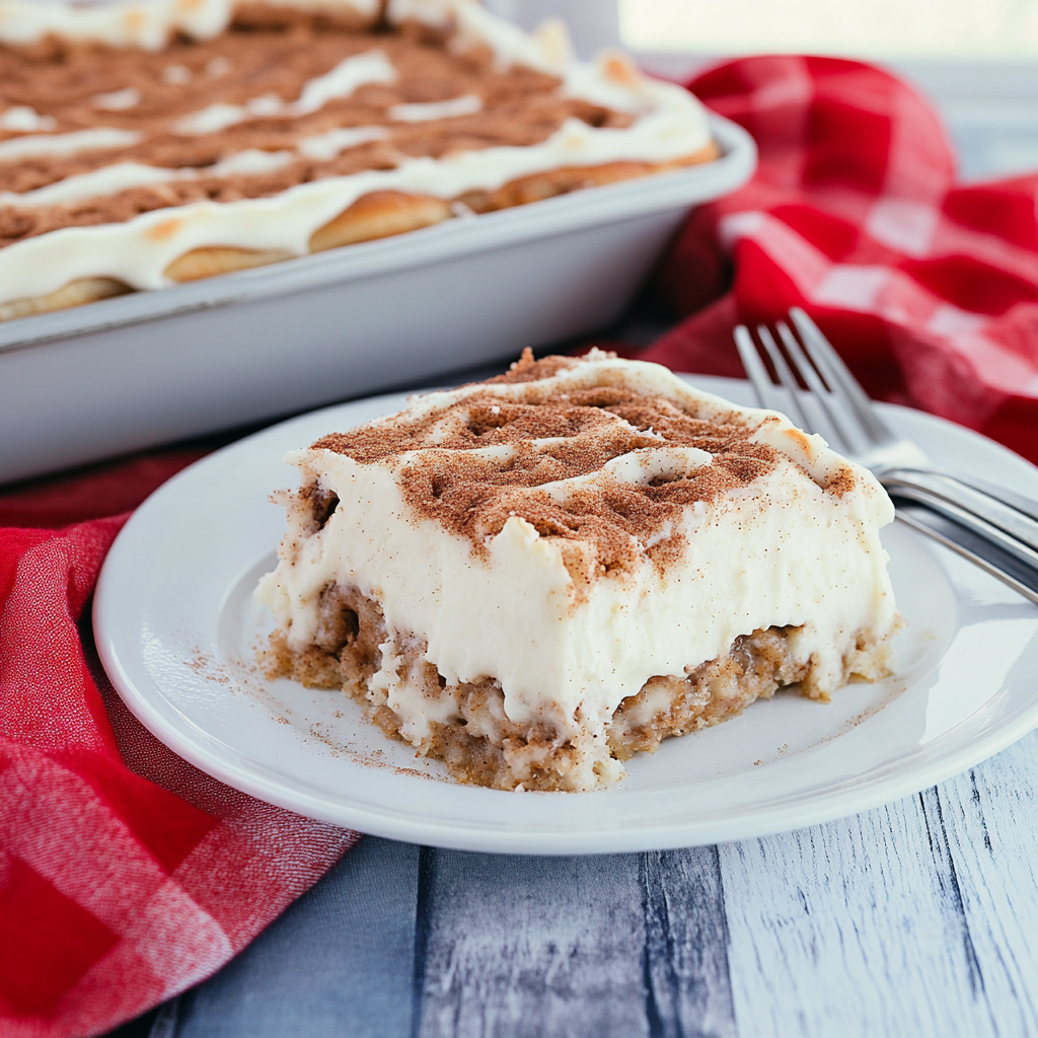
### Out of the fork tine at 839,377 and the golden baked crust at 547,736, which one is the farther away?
The fork tine is the more distant one.

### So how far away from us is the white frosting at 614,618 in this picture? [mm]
Around 292mm.

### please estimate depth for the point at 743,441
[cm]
32.0cm from the camera.

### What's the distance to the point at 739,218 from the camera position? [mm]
455mm or so.

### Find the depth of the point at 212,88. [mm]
I'd say 486mm.

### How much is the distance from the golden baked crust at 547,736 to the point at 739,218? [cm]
Straight line: 19.9cm.

